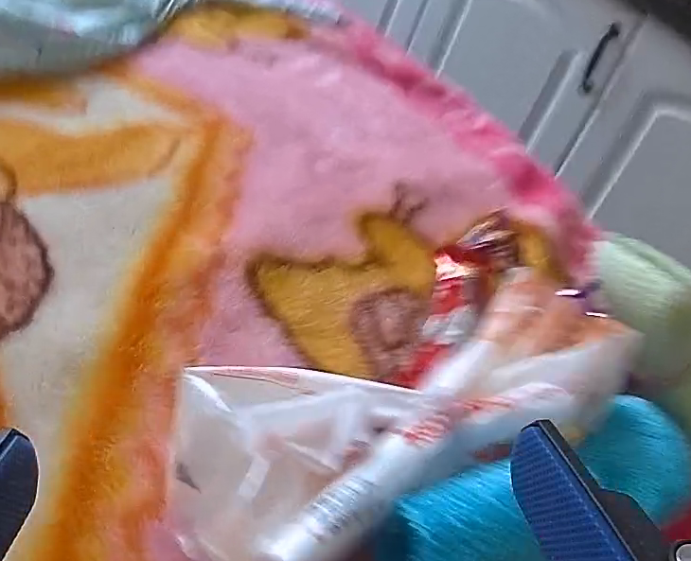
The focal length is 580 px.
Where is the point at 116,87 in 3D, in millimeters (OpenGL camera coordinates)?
(-141, 122, -332)

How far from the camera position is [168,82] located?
0.355 metres

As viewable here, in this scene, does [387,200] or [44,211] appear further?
[387,200]

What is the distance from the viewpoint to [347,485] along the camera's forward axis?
6.11 inches

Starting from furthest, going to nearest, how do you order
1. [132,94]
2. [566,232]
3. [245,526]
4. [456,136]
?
[456,136] > [566,232] > [132,94] > [245,526]

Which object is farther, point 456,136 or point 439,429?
point 456,136

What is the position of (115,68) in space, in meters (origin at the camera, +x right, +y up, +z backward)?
(-0.150, 0.143, -0.349)

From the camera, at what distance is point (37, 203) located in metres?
0.240

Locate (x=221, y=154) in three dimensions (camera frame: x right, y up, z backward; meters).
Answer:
(-0.068, 0.071, -0.316)

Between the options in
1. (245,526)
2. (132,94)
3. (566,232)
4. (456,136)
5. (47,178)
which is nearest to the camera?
(245,526)

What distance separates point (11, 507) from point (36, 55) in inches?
12.74

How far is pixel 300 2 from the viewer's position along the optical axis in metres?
0.543

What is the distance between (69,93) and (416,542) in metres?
0.310

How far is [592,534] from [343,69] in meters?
0.437

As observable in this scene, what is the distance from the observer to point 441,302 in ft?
0.923

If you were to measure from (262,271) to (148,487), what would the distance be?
11.8 centimetres

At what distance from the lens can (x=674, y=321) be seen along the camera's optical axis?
210mm

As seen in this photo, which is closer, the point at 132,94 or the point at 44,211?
the point at 44,211

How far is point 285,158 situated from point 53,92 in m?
0.148

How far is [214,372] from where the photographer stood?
169 millimetres

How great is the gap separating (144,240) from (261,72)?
211 mm

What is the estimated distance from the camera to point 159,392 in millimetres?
200

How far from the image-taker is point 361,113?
0.409 meters
